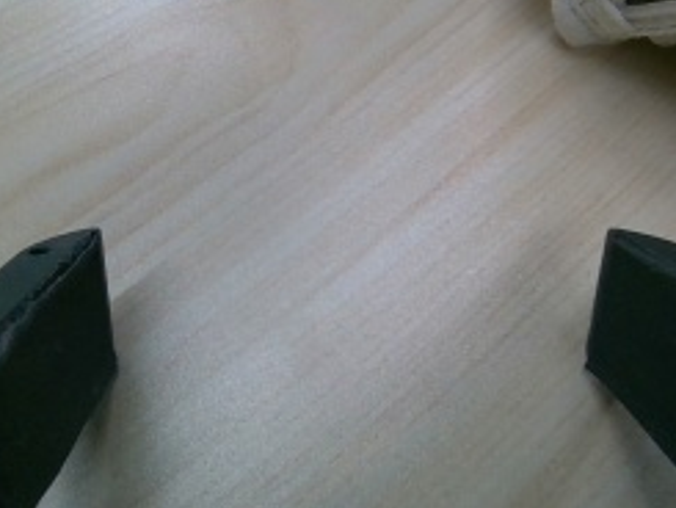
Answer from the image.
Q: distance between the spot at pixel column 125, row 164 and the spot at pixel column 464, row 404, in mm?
Roughly 80 mm.
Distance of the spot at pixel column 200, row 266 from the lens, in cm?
Roughly 11.2 cm.
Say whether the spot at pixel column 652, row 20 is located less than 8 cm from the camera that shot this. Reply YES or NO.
NO.
